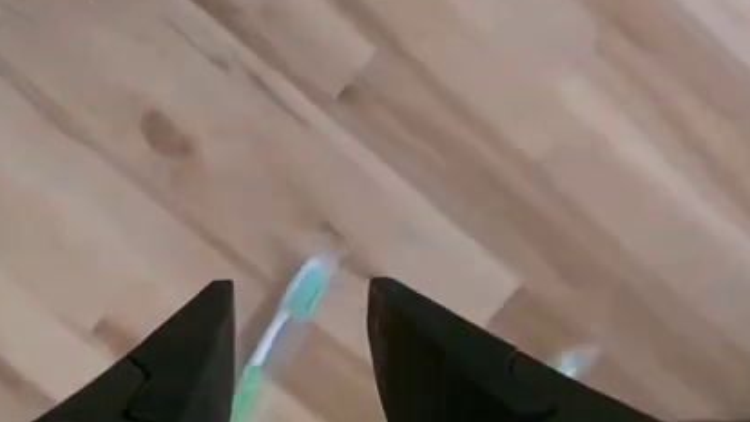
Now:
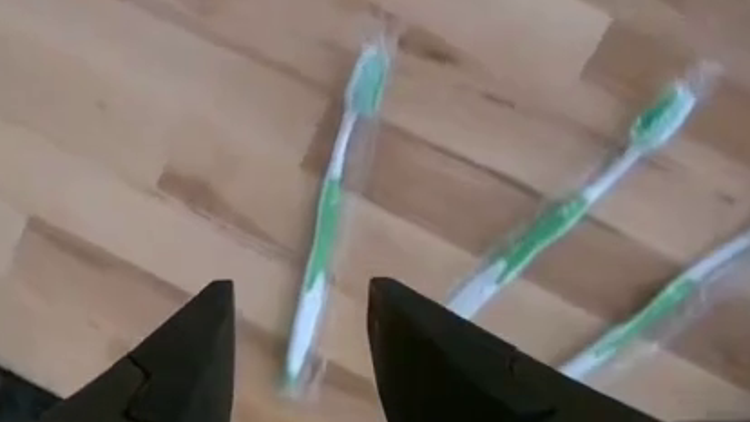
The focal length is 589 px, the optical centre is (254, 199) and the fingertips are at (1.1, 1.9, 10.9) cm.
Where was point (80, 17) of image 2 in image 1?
[60, 163]
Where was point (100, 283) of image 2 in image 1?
[13, 408]
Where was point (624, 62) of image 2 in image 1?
[526, 324]
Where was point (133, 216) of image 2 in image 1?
[60, 353]
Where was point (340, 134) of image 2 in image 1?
[271, 327]
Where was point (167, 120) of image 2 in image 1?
[115, 275]
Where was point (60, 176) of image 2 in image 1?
[1, 300]
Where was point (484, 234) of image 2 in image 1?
out of view
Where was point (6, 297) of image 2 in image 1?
out of view
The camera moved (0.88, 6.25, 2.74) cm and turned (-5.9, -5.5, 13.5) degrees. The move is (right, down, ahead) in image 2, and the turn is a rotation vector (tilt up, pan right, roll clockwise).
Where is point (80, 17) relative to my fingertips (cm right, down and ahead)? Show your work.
In image 1: (60, 163)
Lens distortion: small
Without the rotation = (60, 163) rotated by (5.9, 5.5, -13.5) degrees = (109, 143)
Parallax in y = 143 − 17 = 126 px
Pixels from centre = 143 − 199 = -56 px
Depth = (focal length × move down − pixels from centre × move ahead) / parallax = (589 × 6.25 − (-56) × 2.74) / 126 = (3681.25 − (-153.44)) / 126 = 3834.69 / 126 = 30.4 cm
Right of the camera = (x − centre x) × depth / focal length = (80 − 254) × 30.4 / 589 = -9.0 cm
Down from the camera = (y − centre y) × depth / focal length = (17 − 199) × 30.4 / 589 = -9.4 cm
Offset = (right, down, depth) − fingertips = (-9.0, -9.4, 30.4) − (1.1, 1.9, 10.9) = (-10.1, -11.3, 19.5) cm
Would closing now pinch that exact spot? no
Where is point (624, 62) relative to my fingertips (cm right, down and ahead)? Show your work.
In image 1: (526, 324)
Lens distortion: small
Without the rotation = (526, 324) rotated by (5.9, 5.5, -13.5) degrees = (610, 191)
Parallax in y = 191 − 62 = 129 px
Pixels from centre = 191 − 199 = -8 px
Depth = (focal length × move down − pixels from centre × move ahead) / parallax = (589 × 6.25 − (-8) × 2.74) / 129 = (3681.25 − (-21.92)) / 129 = 3703.17 / 129 = 28.7 cm
Right of the camera ≈ 18.2 cm
Down from the camera ≈ -6.7 cm
Offset = (right, down, depth) − fingertips = (18.2, -6.7, 28.7) − (1.1, 1.9, 10.9) = (17.1, -8.6, 17.8) cm
Would closing now pinch that exact spot? no
